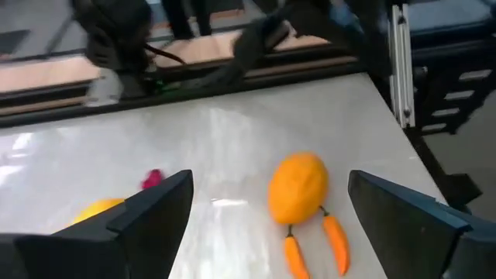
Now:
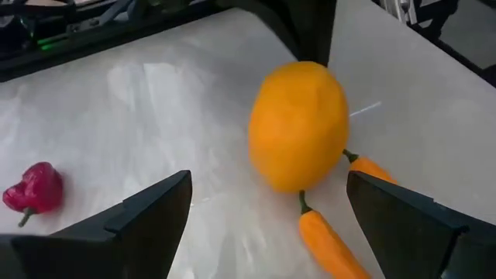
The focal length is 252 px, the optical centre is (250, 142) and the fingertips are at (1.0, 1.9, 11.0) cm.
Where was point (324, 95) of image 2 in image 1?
[310, 179]
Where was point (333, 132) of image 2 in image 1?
[313, 199]
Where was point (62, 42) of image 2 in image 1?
[176, 91]
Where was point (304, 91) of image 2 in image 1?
[300, 176]
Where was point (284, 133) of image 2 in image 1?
[287, 195]
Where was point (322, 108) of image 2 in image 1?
[306, 186]
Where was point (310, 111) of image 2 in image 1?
[300, 187]
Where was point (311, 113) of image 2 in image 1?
[301, 188]
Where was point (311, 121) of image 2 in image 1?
[301, 192]
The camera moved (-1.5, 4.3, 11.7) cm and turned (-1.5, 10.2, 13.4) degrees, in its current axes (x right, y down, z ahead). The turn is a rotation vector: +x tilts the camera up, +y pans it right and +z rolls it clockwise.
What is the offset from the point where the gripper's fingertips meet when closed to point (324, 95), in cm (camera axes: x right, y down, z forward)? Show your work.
In image 1: (310, 179)
Lens distortion: small
With the camera's turn undone = (310, 179) rotated by (1.5, -10.2, -13.4) degrees = (270, 162)
Parallax in y = 162 - 95 = 67 px
Pixels from centre = 162 - 142 = 20 px
Depth = (focal length * move down - pixels from centre * move ahead) / parallax = (252 * 4.3 - 20 * 11.7) / 67 = (1083.6 - 234) / 67 = 849.6 / 67 = 12.7 cm
Right of the camera = (x - centre x) * depth / focal length = (324 - 250) * 12.7 / 252 = 3.7 cm
Down from the camera = (y - centre y) * depth / focal length = (95 - 142) * 12.7 / 252 = -2.4 cm
Offset = (right, down, depth) - fingertips = (3.7, -2.4, 12.7) - (1.0, 1.9, 11.0) = (2.7, -4.3, 1.7) cm
Between the fingers? no
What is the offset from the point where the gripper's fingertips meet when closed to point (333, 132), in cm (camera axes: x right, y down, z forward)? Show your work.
In image 1: (313, 199)
Lens distortion: small
With the camera's turn undone = (313, 199) rotated by (1.5, -10.2, -13.4) degrees = (277, 180)
Parallax in x = 277 - 333 = -56 px
Pixels from centre = 277 - 250 = 27 px
Depth = (focal length * move right - pixels from centre * move ahead) / parallax = (252 * (-1.5) - 27 * 11.7) / (-56) = (-378 - 315.9) / (-56) = -693.9 / (-56) = 12.4 cm
Right of the camera = (x - centre x) * depth / focal length = (333 - 250) * 12.4 / 252 = 4.1 cm
Down from the camera = (y - centre y) * depth / focal length = (132 - 142) * 12.4 / 252 = -0.5 cm
Offset = (right, down, depth) - fingertips = (4.1, -0.5, 12.4) - (1.0, 1.9, 11.0) = (3.1, -2.4, 1.4) cm
Between the fingers? no
